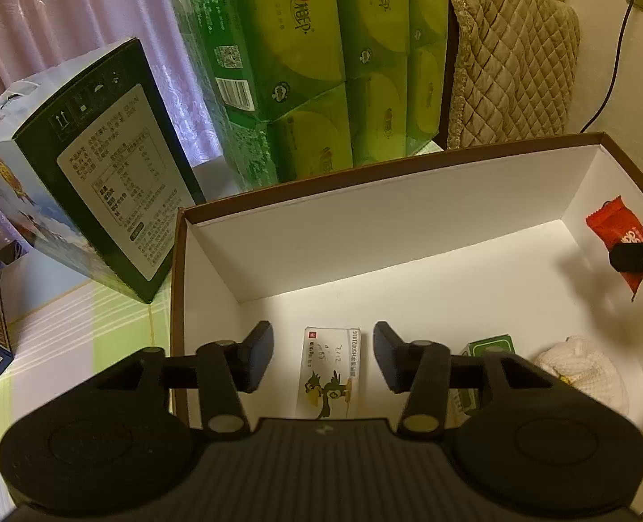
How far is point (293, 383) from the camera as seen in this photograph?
23.7 cm

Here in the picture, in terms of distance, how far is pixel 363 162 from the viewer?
30.7cm

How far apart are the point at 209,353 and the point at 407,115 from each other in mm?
308

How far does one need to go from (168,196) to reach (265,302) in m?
0.131

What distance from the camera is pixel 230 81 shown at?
0.187 meters

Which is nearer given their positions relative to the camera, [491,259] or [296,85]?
[296,85]

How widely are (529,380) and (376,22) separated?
0.253m

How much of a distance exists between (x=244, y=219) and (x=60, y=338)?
0.268 meters

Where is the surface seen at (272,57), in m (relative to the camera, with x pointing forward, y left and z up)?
(0.174, 0.030, 0.123)

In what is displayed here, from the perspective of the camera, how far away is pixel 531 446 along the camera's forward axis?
0.047 m

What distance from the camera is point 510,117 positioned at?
48.1cm

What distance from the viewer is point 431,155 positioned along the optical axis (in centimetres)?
19.0

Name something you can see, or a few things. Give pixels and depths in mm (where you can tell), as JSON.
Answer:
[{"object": "dark carton", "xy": [108, 161], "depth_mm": 200}, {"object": "desk", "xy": [78, 317], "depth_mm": 283}, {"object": "white medicine carton", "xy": [330, 373], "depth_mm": 212}, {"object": "small green box", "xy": [488, 348]}]

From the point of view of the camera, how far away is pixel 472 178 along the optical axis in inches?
8.27

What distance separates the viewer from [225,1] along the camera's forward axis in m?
0.137

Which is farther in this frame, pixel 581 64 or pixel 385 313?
pixel 581 64

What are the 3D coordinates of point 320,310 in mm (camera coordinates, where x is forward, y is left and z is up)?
(268, 1, -40)
